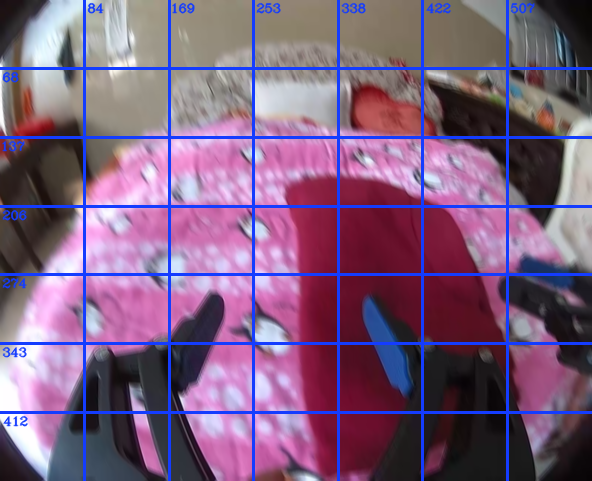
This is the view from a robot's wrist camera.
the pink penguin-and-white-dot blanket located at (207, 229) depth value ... 274mm
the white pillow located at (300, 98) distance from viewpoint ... 748mm
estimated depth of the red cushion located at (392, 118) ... 780mm
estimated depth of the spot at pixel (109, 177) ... 352mm
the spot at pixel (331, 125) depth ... 775mm
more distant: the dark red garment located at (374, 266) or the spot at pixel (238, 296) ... the spot at pixel (238, 296)
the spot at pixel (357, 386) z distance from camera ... 116mm
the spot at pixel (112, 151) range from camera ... 1133mm
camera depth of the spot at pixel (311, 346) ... 140mm
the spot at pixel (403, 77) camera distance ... 832mm
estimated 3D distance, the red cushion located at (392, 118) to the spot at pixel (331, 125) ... 278mm
